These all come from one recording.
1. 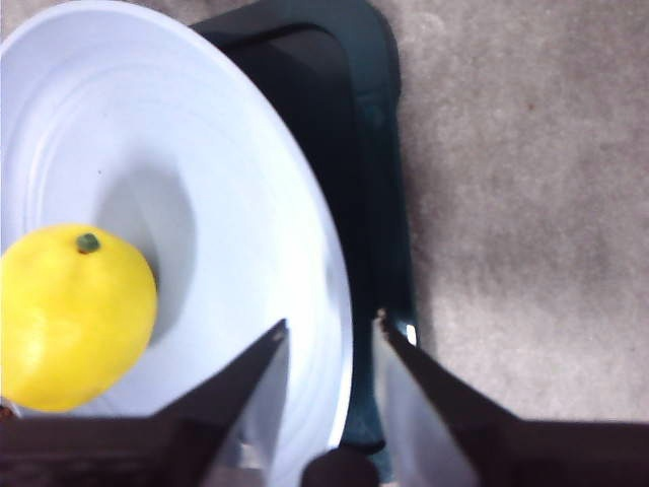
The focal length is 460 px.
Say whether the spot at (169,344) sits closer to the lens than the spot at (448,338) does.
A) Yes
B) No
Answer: B)
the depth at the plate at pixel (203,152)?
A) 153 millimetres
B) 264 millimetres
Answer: A)
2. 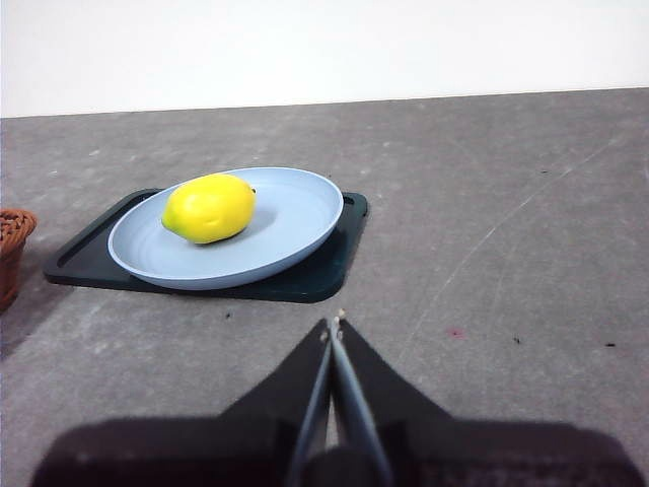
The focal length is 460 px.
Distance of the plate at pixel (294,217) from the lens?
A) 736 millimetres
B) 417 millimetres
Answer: B)
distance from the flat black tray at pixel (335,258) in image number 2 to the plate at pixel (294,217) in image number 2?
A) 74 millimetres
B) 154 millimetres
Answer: A)
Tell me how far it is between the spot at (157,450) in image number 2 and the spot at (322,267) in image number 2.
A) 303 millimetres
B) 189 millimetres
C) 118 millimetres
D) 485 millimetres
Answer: A)
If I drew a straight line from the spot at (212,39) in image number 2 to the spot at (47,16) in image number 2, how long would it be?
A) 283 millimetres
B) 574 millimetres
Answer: A)
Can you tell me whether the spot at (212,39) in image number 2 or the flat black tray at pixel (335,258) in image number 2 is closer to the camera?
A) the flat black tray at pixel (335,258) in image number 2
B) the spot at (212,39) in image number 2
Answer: A)
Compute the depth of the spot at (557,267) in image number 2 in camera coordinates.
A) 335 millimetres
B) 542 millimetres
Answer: A)
